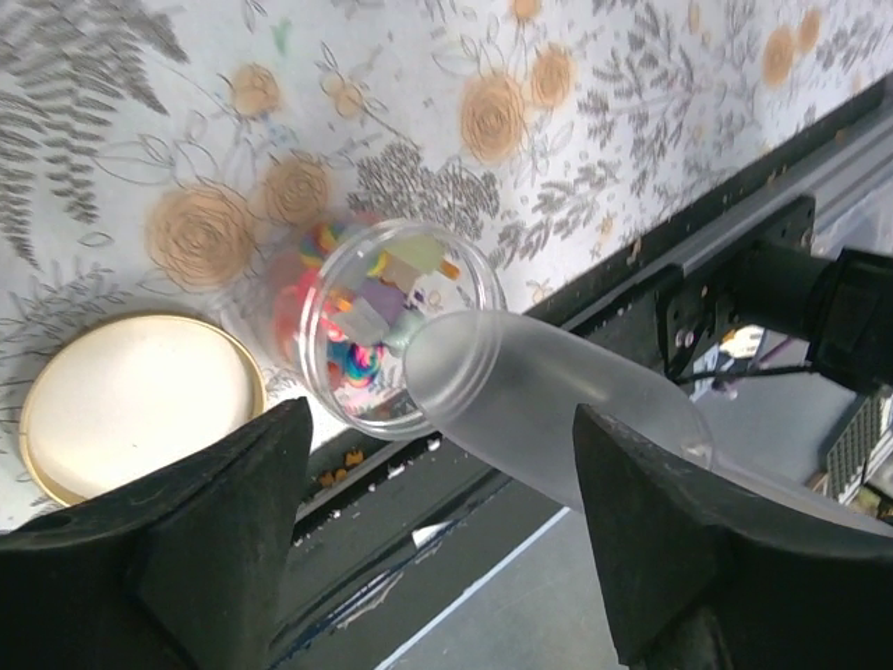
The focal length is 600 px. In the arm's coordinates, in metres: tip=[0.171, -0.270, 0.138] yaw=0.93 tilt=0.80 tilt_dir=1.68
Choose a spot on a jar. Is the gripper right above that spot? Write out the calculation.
Jar: at (360, 278)
Spot straight below the gripper: (294, 324)
Gap right in the image ≈ 0.025 m
Gap up in the image ≈ 0.014 m
Image right, in the arm's axes = (cos(yaw), sin(yaw)) = (cos(0.93), sin(0.93)) = (0.598, 0.802)
Image up, in the arm's axes = (-sin(yaw), cos(yaw)) = (-0.802, 0.598)
Move = gap right · image right + gap up · image up = 0.025 · (0.598, 0.802) + 0.014 · (-0.802, 0.598) = (0.004, 0.028) m
New position = tip + move = (0.171, -0.270) + (0.004, 0.028) = (0.175, -0.242) m
Length of the move = √(0.004² + 0.028²) = 0.028 m
Lined up (within 0.02 m)? 0.028 ≥ 0.02, so no
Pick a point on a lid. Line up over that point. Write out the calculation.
Lid: at (151, 387)
Spot straight below the gripper: (294, 324)
Gap right in the image ≈ -0.044 m
Gap up in the image ≈ -0.028 m
Image right, in the arm's axes = (cos(yaw), sin(yaw)) = (cos(0.93), sin(0.93)) = (0.598, 0.802)
Image up, in the arm's axes = (-sin(yaw), cos(yaw)) = (-0.802, 0.598)
Move = gap right · image right + gap up · image up = -0.044 · (0.598, 0.802) + (-0.028) · (-0.802, 0.598) = (-0.004, -0.052) m
New position = tip + move = (0.171, -0.270) + (-0.004, -0.052) = (0.167, -0.322) m
Length of the move = √((-0.004)² + (-0.052)²) = 0.052 m
Lined up already (within 0.02 m)? 0.052 ≥ 0.02, so no
